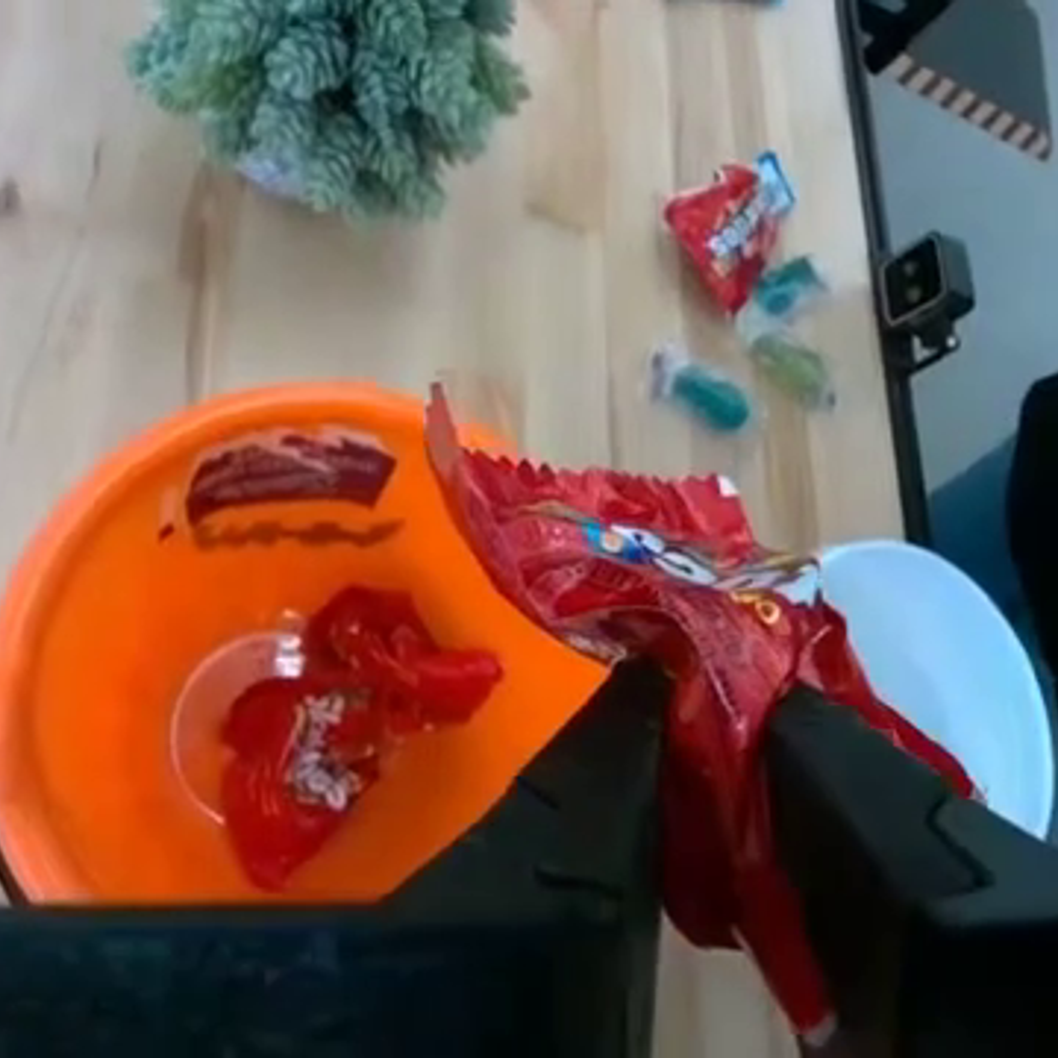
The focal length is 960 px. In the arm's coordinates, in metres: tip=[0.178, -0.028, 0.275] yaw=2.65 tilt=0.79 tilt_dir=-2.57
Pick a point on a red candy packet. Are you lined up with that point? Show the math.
Red candy packet: pixel (627, 559)
Where the gripper would land if lowered vertically: (319, 809)
Offset right in the image: about -0.008 m (measured in the arm's xy plane; from this camera angle, the point appears right of the landing spot)
Offset up in the image: about 0.017 m
Image right, in the arm's axes = (cos(yaw), sin(yaw)) = (cos(2.65), sin(2.65)) = (-0.882, 0.472)
Image up, in the arm's axes = (-sin(yaw), cos(yaw)) = (-0.472, -0.882)
Move = offset right * image right + offset up * image up = -0.008 * (-0.882, 0.472) + 0.017 * (-0.472, -0.882) = (-0.001, -0.019) m
Goal = tip + move = (0.178, -0.028) + (-0.001, -0.019) = (0.177, -0.047) m
Distance to move = sqrt((-0.001)^2 + (-0.019)^2) = 0.019 m
Lined up (within 0.02 m)? 0.019 < 0.02, so yes
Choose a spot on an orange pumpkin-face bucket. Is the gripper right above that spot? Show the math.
Orange pumpkin-face bucket: pixel (263, 504)
Where the gripper would land if lowered vertically: (319, 809)
Offset right in the image: about -0.036 m
Offset up in the image: about 0.087 m
Image right, in the arm's axes = (cos(yaw), sin(yaw)) = (cos(2.65), sin(2.65)) = (-0.882, 0.472)
Image up, in the arm's axes = (-sin(yaw), cos(yaw)) = (-0.472, -0.882)
Move = offset right * image right + offset up * image up = -0.036 * (-0.882, 0.472) + 0.087 * (-0.472, -0.882) = (-0.009, -0.094) m
Goal = tip + move = (0.178, -0.028) + (-0.009, -0.094) = (0.169, -0.122) m
Distance to move = sqrt((-0.009)^2 + (-0.094)^2) = 0.094 m
Lined up (within 0.02 m)? 0.094 >= 0.02, so no
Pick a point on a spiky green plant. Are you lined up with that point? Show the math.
Spiky green plant: pixel (348, 92)
Where the gripper would land if lowered vertically: (319, 809)
Offset right in the image: about -0.028 m (measured in the arm's xy plane; from this camera angle, the point appears right of the landing spot)
Offset up in the image: about 0.237 m
Image right, in the arm's axes = (cos(yaw), sin(yaw)) = (cos(2.65), sin(2.65)) = (-0.882, 0.472)
Image up, in the arm's axes = (-sin(yaw), cos(yaw)) = (-0.472, -0.882)
Move = offset right * image right + offset up * image up = -0.028 * (-0.882, 0.472) + 0.237 * (-0.472, -0.882) = (-0.087, -0.222) m
Goal = tip + move = (0.178, -0.028) + (-0.087, -0.222) = (0.091, -0.250) m
Distance to move = sqrt((-0.087)^2 + (-0.222)^2) = 0.238 m
Lined up (within 0.02 m)? 0.238 >= 0.02, so no
